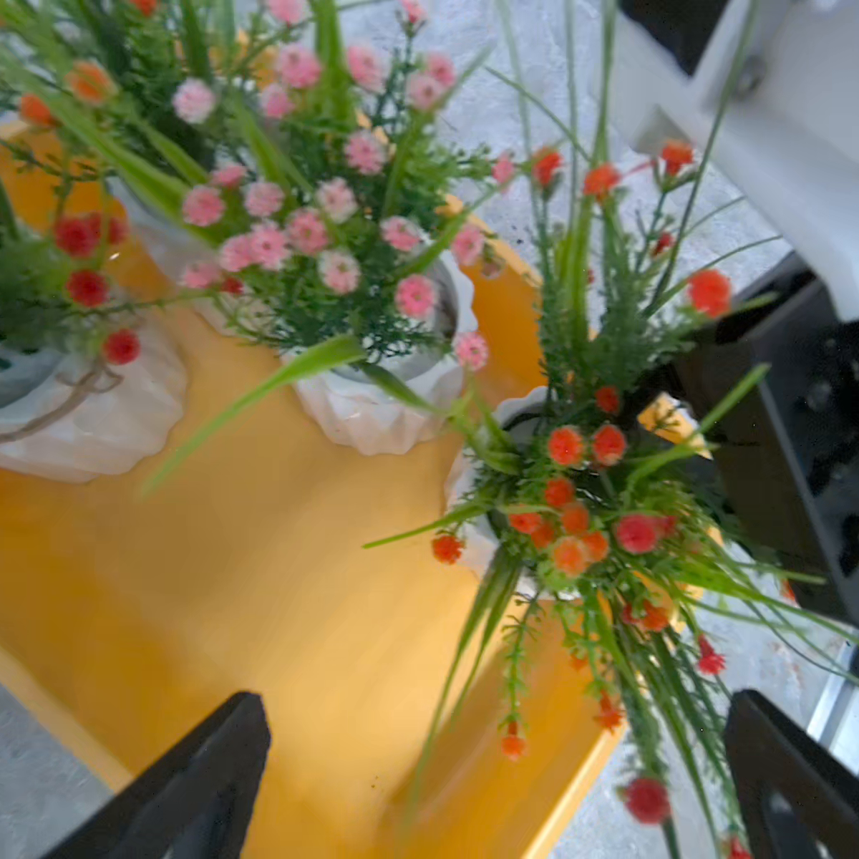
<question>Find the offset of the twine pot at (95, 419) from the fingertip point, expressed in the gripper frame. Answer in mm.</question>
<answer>166 mm left, 5 mm up and 118 mm forward.</answer>
